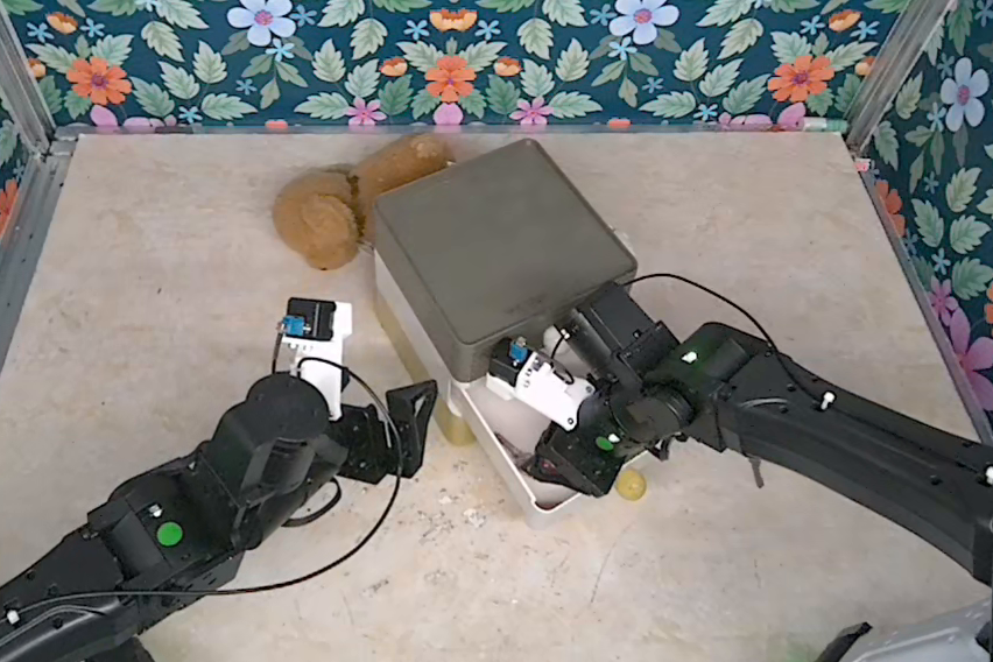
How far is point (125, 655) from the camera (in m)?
0.678
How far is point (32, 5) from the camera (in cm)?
110.5
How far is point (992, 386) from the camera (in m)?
0.995
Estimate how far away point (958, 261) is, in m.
1.058
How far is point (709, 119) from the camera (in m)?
1.261
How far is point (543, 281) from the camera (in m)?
0.812
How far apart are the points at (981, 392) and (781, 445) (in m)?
0.633
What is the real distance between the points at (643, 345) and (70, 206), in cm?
82.3
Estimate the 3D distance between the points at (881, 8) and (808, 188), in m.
0.251
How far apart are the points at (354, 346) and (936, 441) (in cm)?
63.2
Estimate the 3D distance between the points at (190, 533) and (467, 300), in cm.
34.4
